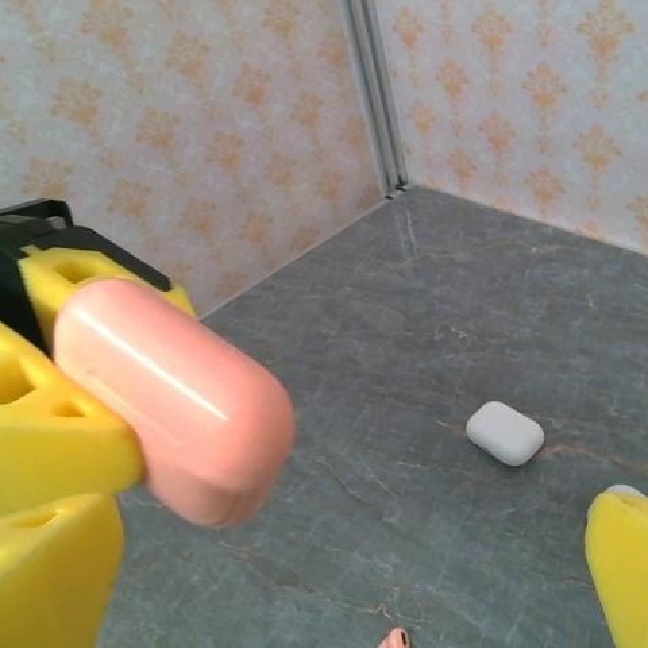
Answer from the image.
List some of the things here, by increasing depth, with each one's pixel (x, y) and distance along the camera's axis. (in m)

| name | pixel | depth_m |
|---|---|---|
| small pink object | [215, 429] | 0.101 |
| white round object | [504, 432] | 0.433 |

